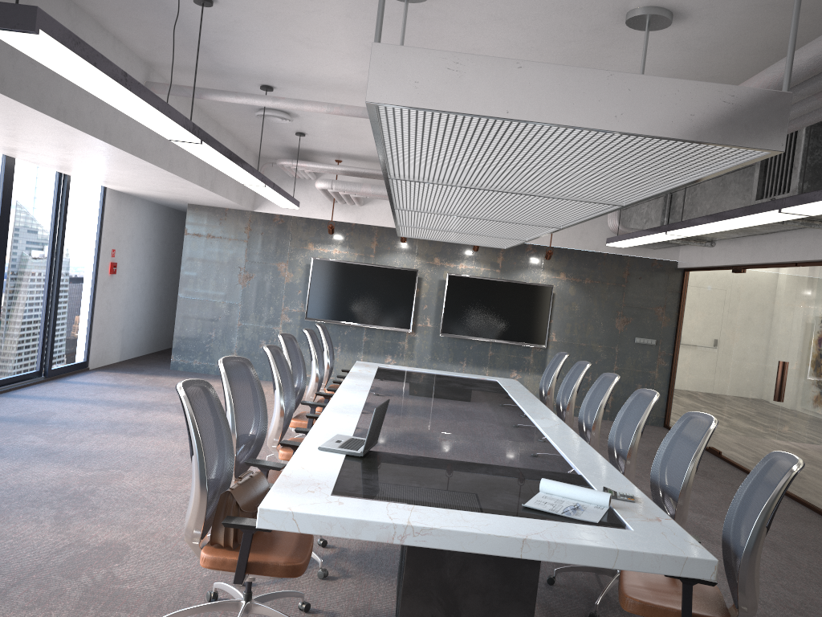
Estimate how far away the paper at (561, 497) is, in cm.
343.8
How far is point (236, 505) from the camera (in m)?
3.251
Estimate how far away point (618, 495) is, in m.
3.704
